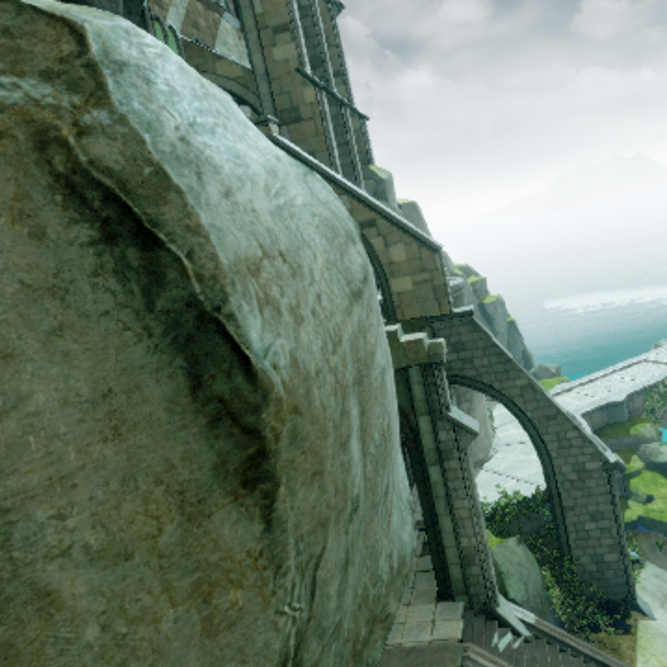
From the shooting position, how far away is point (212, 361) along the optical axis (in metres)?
1.37

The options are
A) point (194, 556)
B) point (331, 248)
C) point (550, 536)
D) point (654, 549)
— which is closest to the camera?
point (194, 556)

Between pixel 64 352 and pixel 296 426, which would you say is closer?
pixel 64 352

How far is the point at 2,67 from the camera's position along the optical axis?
1.31m

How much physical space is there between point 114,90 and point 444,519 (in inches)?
689

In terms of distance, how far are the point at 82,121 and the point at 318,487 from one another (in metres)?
1.01

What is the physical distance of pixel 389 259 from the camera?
2031cm

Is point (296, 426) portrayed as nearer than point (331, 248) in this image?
Yes

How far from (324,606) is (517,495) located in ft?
73.8

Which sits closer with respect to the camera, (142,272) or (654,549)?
(142,272)

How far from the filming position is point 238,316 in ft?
4.49

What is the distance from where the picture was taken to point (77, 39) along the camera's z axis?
4.56 ft

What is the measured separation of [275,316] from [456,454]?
16.3m

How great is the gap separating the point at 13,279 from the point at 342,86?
110 ft

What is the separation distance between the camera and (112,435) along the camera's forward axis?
126cm

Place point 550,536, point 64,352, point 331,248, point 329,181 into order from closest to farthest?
point 64,352
point 331,248
point 329,181
point 550,536

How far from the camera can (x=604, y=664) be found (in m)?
17.7

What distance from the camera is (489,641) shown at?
17078 millimetres

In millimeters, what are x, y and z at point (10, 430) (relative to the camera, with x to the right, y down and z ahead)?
(-563, 159, 1147)

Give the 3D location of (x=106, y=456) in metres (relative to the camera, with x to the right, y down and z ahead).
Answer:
(-0.43, 0.23, 1.25)

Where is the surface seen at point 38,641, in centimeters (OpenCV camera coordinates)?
(-49, 51, 113)

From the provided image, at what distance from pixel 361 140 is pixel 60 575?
108 ft

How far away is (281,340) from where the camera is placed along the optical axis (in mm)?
1453
